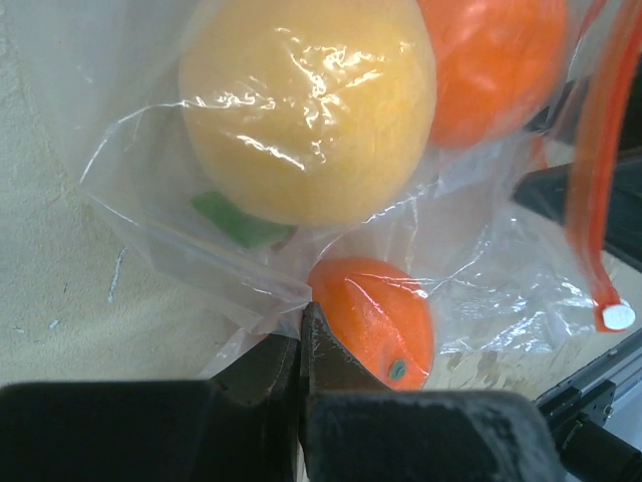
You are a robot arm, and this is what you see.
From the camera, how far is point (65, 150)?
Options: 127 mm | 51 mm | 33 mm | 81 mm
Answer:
127 mm
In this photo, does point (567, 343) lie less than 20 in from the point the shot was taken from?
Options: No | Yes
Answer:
Yes
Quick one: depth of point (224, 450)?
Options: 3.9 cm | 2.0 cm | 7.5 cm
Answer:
3.9 cm
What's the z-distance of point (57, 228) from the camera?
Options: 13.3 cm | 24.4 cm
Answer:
13.3 cm
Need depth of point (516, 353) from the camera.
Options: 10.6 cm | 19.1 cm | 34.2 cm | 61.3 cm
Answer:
34.2 cm
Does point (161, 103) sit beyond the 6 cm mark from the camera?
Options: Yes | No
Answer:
Yes
